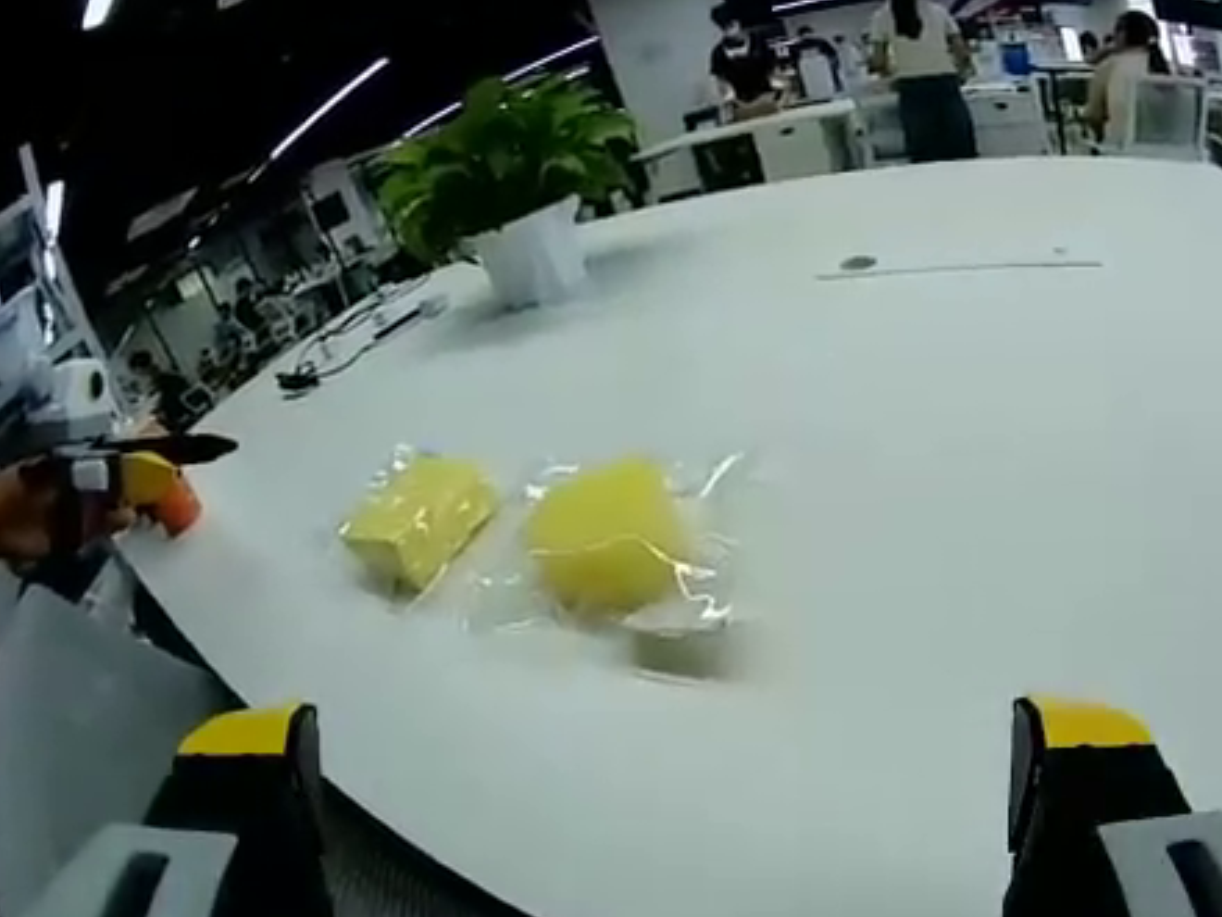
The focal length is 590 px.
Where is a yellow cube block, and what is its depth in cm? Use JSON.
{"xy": [609, 540], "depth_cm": 26.0}
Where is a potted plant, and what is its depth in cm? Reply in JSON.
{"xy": [490, 187], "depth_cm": 68.3}
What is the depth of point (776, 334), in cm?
48.2
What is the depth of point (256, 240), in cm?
492.9
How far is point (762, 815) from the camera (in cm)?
16.8
